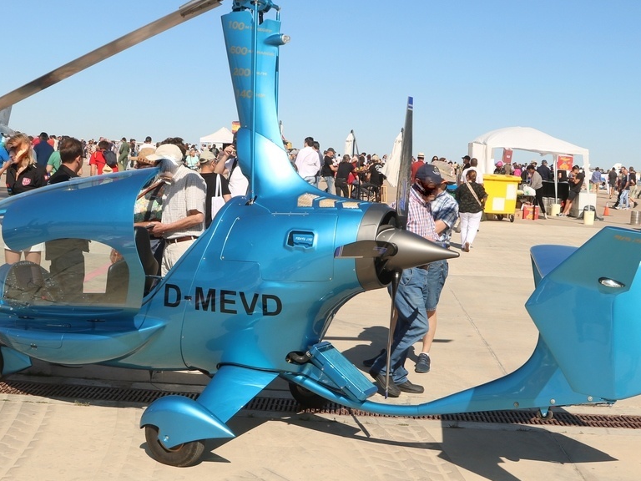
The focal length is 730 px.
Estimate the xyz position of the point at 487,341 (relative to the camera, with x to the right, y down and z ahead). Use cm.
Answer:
(172, 104, 744)

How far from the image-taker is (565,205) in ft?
80.7

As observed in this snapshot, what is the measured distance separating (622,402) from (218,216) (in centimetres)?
360

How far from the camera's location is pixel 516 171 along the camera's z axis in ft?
106

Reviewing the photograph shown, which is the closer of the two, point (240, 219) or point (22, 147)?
point (240, 219)

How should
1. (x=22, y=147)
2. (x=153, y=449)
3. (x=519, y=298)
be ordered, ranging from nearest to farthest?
(x=153, y=449) < (x=22, y=147) < (x=519, y=298)

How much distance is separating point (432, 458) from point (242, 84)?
2.77 meters

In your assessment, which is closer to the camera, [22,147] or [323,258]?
[323,258]

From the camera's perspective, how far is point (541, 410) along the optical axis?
4209mm

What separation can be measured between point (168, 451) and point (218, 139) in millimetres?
29434

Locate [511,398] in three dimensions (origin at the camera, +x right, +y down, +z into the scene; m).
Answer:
(1.09, 0.91, 4.12)

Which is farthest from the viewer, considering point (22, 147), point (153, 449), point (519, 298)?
point (519, 298)

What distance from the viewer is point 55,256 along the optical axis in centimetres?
495

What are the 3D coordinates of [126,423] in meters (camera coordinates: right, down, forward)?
(-1.35, 1.27, 5.02)

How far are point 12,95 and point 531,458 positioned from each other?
4.19 meters

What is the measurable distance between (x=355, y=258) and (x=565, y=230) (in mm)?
15604

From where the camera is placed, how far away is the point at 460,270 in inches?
461

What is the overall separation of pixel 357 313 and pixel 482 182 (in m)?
12.8

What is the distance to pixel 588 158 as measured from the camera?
2419cm

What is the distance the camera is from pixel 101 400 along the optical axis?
547 cm

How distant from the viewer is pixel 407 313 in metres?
5.79

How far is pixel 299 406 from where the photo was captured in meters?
5.43
